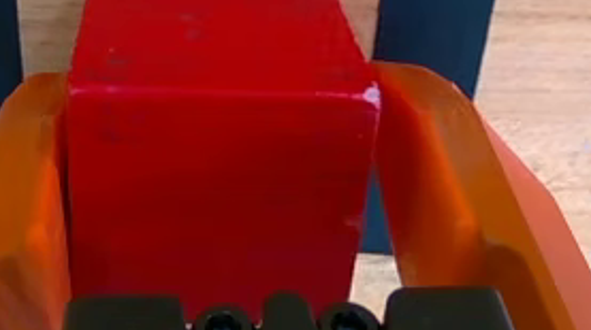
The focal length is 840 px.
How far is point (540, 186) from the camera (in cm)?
10.6
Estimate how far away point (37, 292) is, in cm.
9.8
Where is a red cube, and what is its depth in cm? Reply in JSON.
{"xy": [218, 133], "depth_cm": 10.6}
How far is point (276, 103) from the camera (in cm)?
10.4
